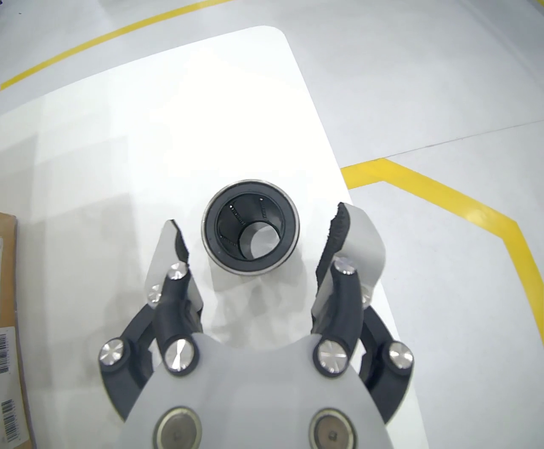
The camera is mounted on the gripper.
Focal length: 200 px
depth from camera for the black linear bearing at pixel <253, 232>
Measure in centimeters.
Roughly 17.0 cm.

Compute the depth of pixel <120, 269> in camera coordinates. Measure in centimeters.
Looks like 17.6 cm.

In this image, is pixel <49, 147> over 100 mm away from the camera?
yes

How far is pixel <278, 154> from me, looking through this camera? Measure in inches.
Depth: 7.4 in.

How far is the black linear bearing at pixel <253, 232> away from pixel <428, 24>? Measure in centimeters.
About 177.3 cm apart.

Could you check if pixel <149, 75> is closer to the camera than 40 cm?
yes

